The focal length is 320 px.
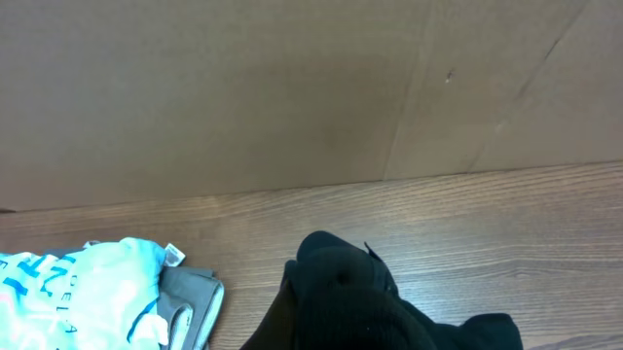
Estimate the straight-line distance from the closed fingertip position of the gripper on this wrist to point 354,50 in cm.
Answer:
25.6

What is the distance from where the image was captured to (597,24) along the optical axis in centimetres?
29.0

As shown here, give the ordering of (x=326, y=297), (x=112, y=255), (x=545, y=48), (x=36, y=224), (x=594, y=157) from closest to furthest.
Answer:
(x=326, y=297)
(x=545, y=48)
(x=112, y=255)
(x=594, y=157)
(x=36, y=224)

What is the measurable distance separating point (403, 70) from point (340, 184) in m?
0.261

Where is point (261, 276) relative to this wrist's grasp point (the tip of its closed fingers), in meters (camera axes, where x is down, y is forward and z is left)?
(0.119, 0.385, 0.077)

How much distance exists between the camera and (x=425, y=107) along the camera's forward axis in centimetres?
37.9

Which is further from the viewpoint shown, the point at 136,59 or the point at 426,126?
the point at 426,126

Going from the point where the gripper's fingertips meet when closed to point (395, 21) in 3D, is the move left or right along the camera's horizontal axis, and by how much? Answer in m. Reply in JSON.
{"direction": "right", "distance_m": 0.073}

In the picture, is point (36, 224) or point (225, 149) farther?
point (36, 224)

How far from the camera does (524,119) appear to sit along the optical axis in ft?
1.359

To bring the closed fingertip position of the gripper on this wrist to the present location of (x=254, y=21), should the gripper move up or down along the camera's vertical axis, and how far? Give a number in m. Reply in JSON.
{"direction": "up", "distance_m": 0.163}

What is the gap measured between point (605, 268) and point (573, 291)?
0.063 meters

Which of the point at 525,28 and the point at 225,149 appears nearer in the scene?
the point at 525,28

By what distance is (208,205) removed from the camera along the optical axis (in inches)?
21.68

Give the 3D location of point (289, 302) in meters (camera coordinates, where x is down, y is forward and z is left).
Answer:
(0.029, 0.073, 0.005)

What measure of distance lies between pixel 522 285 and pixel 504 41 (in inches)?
13.30

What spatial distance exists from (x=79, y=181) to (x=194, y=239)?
0.632 ft

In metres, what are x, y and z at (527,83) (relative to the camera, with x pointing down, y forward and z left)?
(-0.105, 0.353, -0.241)

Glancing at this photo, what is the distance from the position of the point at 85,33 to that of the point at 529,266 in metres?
0.597

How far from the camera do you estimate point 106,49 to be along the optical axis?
27.6 centimetres

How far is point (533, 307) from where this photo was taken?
0.427 m

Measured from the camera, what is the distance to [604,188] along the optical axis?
0.509 m

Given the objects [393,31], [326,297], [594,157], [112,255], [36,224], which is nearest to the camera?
[326,297]

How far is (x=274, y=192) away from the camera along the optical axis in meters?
0.554

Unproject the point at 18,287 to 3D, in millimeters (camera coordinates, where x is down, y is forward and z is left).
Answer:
(130, 366, 344)

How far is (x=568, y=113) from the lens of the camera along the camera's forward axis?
407 mm

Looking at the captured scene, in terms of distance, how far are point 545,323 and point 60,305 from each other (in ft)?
1.963
